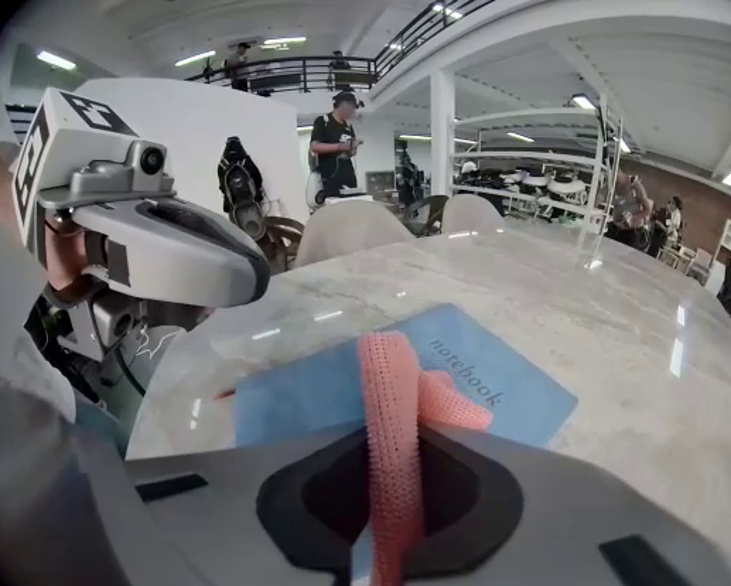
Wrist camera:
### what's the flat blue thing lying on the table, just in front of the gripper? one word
notebook

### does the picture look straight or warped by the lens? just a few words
warped, like a fisheye lens

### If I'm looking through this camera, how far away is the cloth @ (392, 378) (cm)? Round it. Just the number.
9

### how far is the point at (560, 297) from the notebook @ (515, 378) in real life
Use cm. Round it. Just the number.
19

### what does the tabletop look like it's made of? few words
polished marble or similar stone

